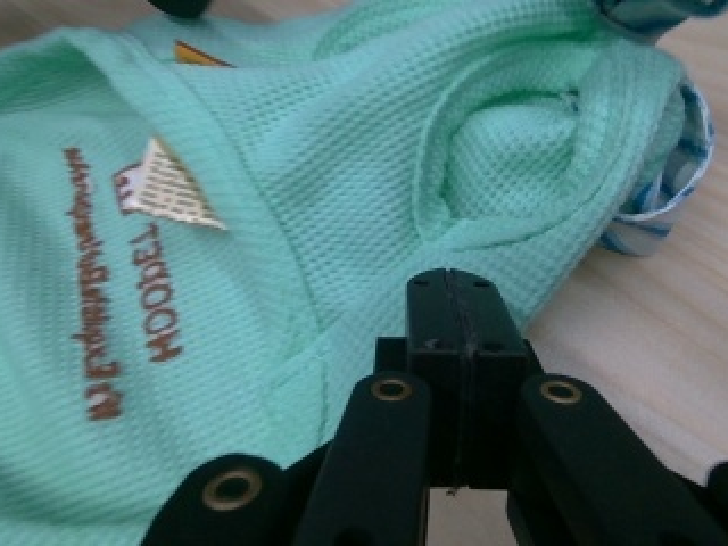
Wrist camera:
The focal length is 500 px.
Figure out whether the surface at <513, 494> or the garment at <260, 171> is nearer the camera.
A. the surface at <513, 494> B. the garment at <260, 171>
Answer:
A.
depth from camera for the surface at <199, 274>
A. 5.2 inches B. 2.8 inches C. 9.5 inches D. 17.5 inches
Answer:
A.
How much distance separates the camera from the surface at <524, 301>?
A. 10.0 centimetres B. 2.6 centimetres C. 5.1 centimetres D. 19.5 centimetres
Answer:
A.
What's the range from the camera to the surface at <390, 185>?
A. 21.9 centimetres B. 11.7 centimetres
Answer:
B.
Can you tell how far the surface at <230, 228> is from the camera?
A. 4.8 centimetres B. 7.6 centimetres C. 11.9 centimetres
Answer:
C.
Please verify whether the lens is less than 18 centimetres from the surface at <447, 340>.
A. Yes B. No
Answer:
A.
